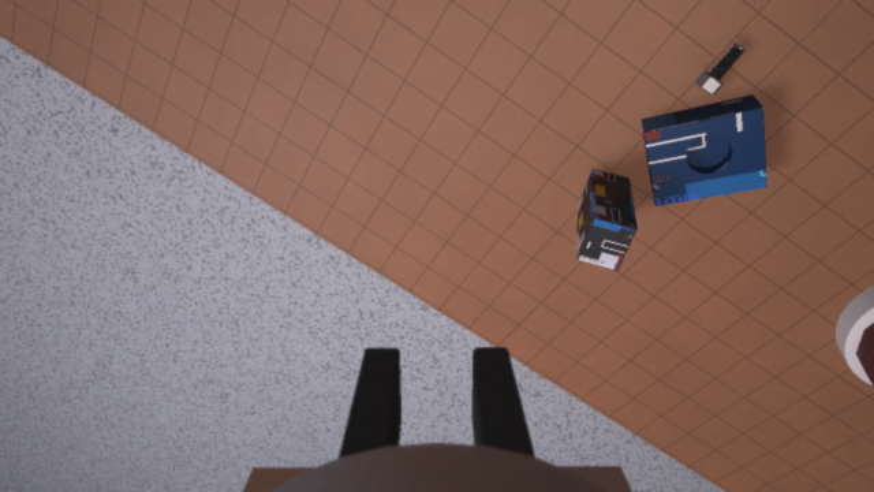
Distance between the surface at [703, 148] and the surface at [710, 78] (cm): 4.1
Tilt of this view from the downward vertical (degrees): 34
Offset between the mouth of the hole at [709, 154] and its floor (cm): 0.9
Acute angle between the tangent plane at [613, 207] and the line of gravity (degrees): 0
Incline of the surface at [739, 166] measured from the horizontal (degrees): 0
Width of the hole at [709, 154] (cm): 2.5
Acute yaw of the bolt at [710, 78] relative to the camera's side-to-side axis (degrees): 61
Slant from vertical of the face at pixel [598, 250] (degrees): 90
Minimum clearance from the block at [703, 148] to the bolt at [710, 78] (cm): 0.7
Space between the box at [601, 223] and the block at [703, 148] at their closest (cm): 1.2
